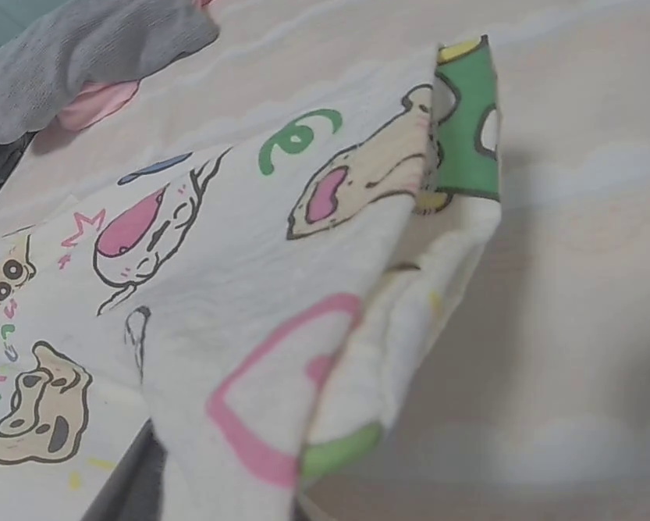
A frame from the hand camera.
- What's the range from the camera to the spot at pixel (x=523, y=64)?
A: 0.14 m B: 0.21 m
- A: 0.14 m
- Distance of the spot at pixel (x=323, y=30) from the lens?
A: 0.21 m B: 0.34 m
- A: 0.21 m
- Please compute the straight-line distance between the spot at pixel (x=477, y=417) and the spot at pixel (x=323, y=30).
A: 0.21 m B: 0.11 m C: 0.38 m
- A: 0.21 m
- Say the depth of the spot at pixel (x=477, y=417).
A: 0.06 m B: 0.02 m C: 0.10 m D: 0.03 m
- C: 0.10 m
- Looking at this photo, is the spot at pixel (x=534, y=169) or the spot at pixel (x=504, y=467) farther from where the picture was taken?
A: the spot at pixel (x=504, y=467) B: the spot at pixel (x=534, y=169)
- B: the spot at pixel (x=534, y=169)
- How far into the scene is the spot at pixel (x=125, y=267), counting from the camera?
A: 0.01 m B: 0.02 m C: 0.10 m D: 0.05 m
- C: 0.10 m
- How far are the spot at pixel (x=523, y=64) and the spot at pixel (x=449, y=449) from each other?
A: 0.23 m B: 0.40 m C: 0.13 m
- C: 0.13 m
